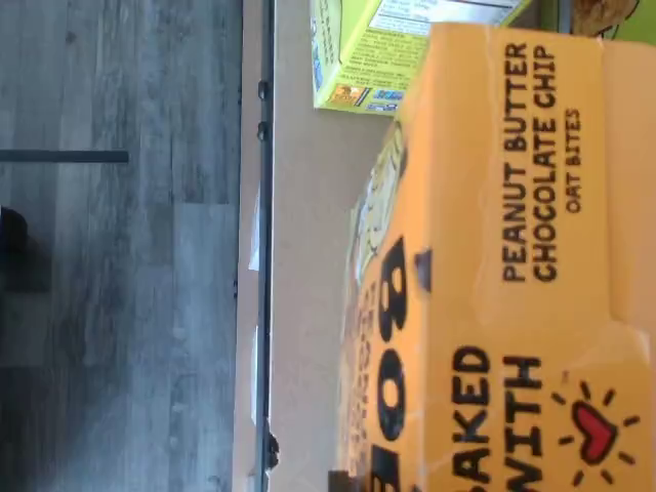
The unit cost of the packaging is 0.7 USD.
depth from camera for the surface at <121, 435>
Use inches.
About 35 in
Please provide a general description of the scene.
A packaged food item with bold lettering is seen close to the camera on the right, above a light brown surface with a dark strip along its edge. Another package stands near the top of the view. A grey plank-patterned floor is visible on the left.
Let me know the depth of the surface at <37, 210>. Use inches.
About 37 in
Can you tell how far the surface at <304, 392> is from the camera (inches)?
About 10 in
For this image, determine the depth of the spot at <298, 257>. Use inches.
About 10 in
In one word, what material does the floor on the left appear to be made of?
Wood
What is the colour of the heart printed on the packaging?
Red
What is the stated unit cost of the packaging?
The stated unit cost of the packaging is 0.7 USD.
